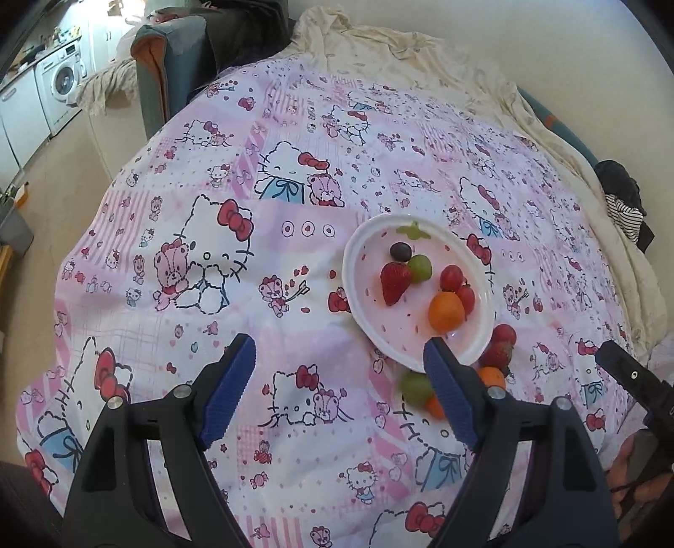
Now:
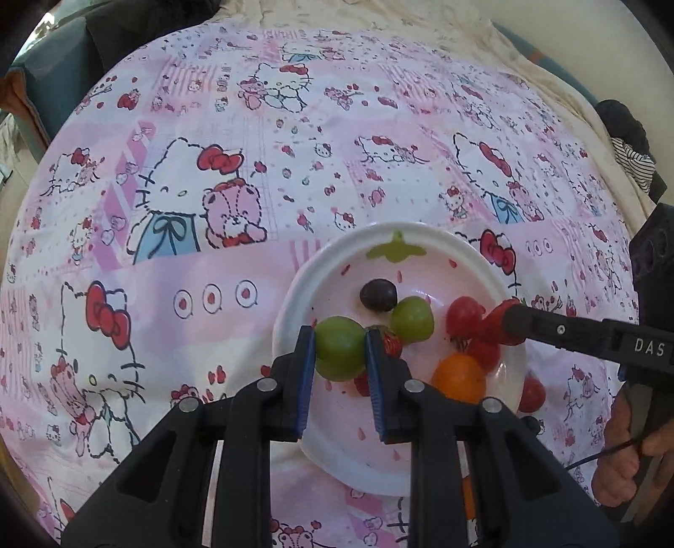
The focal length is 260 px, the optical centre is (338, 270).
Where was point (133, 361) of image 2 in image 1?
[246, 249]
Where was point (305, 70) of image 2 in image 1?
[365, 117]
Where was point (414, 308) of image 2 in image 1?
[421, 260]
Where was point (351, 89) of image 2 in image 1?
[394, 137]
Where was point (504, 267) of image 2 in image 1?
[483, 259]
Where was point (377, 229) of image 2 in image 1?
[403, 216]
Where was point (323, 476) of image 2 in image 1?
[358, 344]
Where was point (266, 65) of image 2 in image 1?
[338, 107]
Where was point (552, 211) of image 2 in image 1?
[528, 237]
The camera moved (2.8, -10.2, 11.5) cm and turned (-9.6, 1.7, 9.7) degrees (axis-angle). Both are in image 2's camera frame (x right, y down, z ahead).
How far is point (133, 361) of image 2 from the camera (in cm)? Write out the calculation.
Match in image 1: (246, 249)
Lens distortion: too large to triangulate
Depth by eye ≈ 11.9 cm
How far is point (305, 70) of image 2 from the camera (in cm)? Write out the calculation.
Match in image 1: (365, 117)
Lens distortion: too large to triangulate
Depth by eye ≈ 28.6 cm
